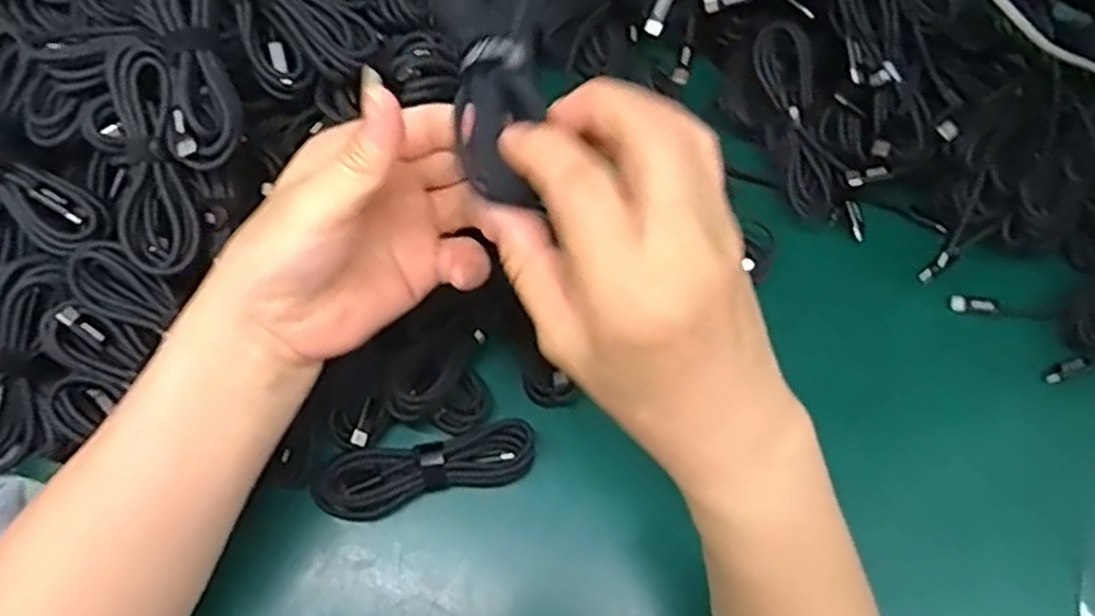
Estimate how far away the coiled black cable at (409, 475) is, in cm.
42.0
